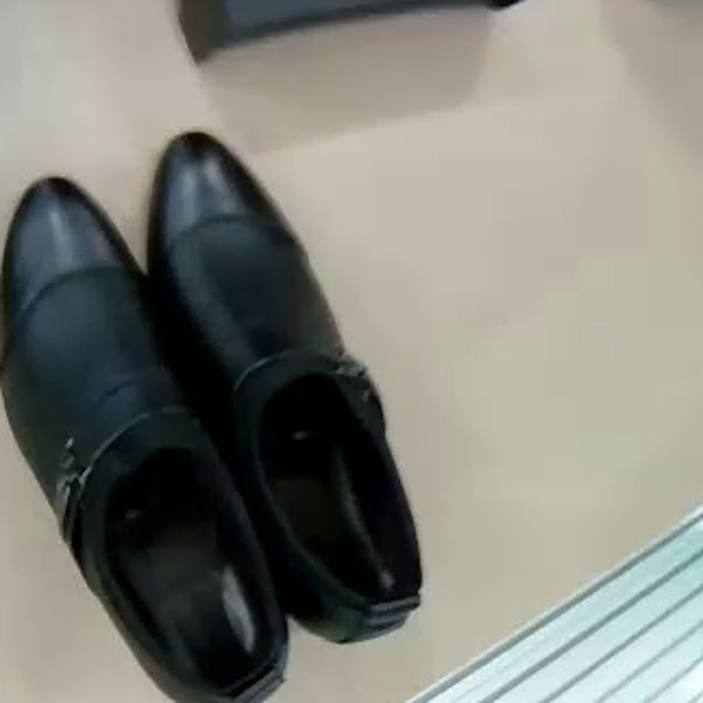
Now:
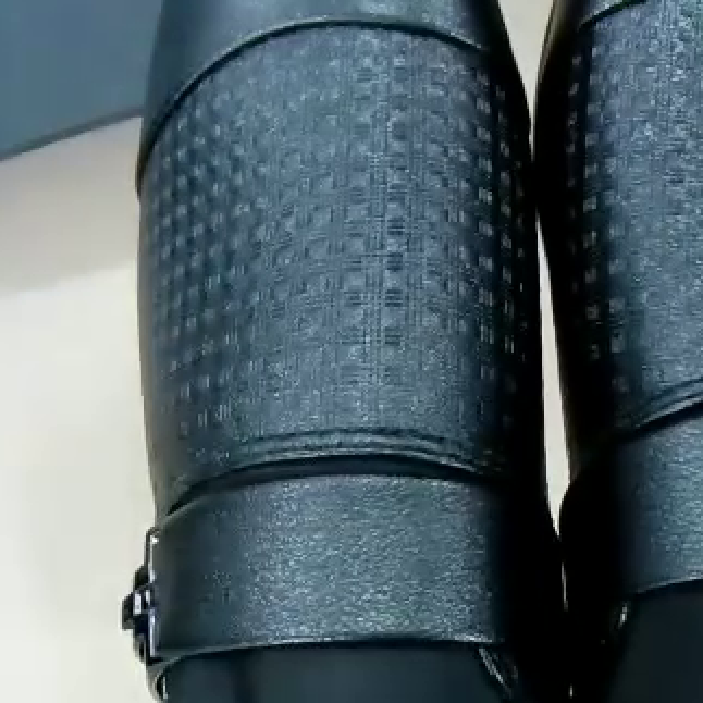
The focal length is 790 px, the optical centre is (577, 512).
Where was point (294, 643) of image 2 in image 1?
moved
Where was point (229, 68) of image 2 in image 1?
moved
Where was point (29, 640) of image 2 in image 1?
out of view
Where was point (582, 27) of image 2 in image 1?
moved
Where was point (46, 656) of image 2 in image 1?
out of view
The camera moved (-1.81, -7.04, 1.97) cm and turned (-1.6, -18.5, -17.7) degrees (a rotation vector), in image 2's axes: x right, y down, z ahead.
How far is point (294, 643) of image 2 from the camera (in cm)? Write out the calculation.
Same point in image 1: it moved, so can't triangulate
Depth ≈ 9.3 cm
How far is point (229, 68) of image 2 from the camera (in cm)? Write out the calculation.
Same point in image 1: it moved, so can't triangulate
Depth ≈ 10.5 cm
